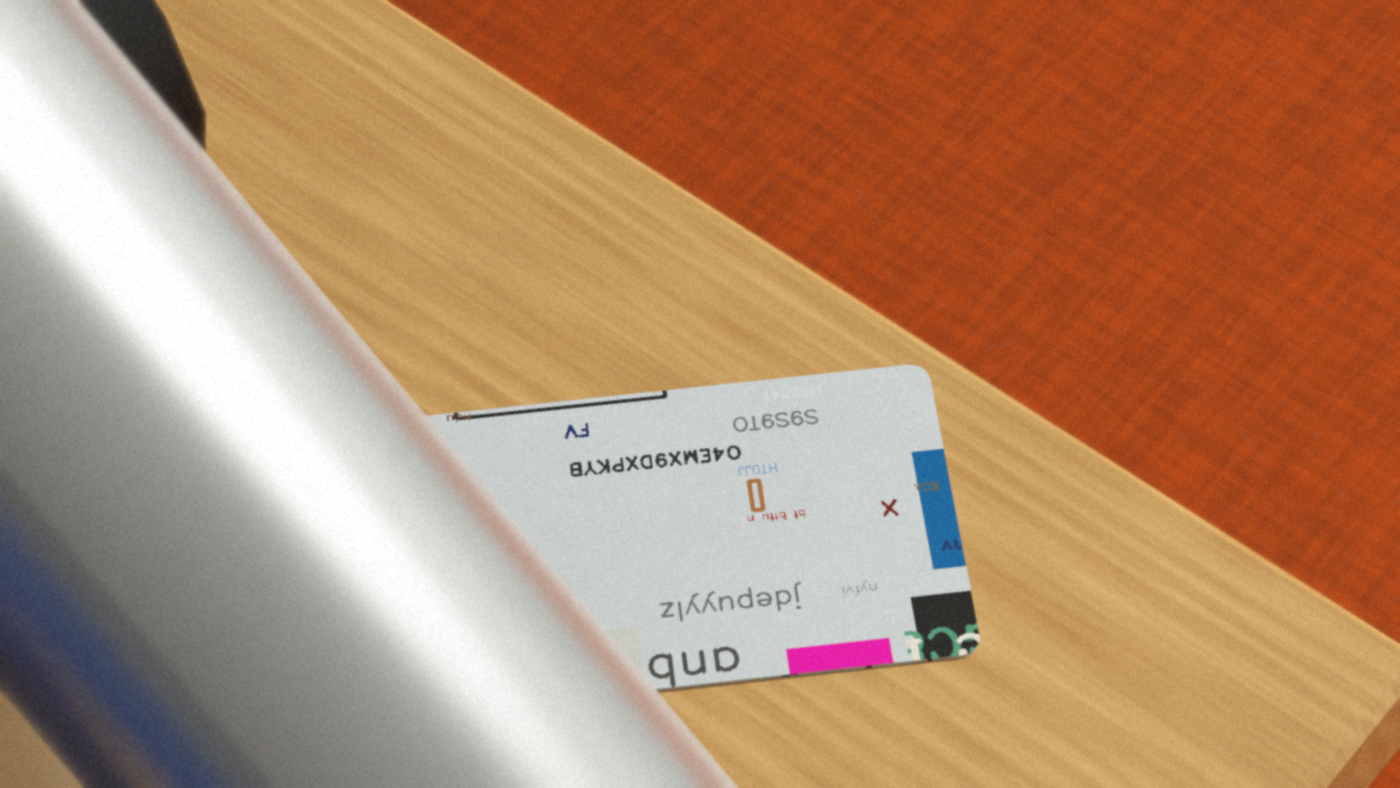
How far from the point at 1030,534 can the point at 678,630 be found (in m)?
0.06

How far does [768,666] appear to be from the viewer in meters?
0.48

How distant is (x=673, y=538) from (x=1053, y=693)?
0.207 feet

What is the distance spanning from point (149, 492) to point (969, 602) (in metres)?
0.25

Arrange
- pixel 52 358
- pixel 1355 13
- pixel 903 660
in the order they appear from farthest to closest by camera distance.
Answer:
pixel 1355 13
pixel 903 660
pixel 52 358

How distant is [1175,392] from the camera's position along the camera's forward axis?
1.56 metres

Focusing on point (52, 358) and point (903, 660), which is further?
point (903, 660)

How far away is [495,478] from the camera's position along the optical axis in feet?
1.65

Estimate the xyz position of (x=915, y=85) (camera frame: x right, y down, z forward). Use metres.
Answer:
(0.112, -0.160, 1.675)

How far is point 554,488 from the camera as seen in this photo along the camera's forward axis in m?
0.50

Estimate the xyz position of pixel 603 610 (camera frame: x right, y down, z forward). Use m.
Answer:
(-0.015, 0.033, 0.489)

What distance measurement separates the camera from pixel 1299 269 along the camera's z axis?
1.60 metres

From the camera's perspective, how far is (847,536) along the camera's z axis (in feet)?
1.63

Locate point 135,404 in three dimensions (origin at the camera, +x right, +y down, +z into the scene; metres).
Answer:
(-0.045, 0.001, 0.259)

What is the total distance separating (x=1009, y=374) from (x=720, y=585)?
108.8 cm

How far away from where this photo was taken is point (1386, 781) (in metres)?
1.44

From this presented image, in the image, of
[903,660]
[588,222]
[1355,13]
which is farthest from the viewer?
[1355,13]

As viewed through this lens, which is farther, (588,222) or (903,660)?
(588,222)

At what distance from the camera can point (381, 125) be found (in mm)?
546

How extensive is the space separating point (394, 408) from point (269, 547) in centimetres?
2.0

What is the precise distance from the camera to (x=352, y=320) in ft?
1.71

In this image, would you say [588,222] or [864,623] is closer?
[864,623]

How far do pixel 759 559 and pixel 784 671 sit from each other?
20 mm
